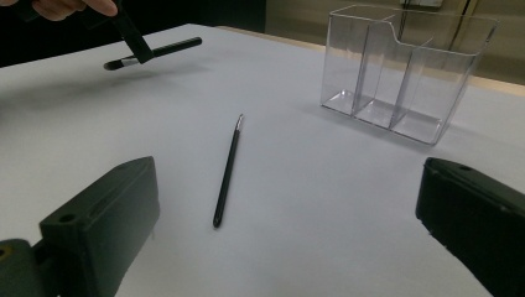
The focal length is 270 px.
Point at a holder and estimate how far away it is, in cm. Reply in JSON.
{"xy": [404, 53], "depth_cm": 22.6}
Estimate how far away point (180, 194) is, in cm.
21.0
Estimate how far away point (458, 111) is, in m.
0.300
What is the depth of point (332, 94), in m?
0.297
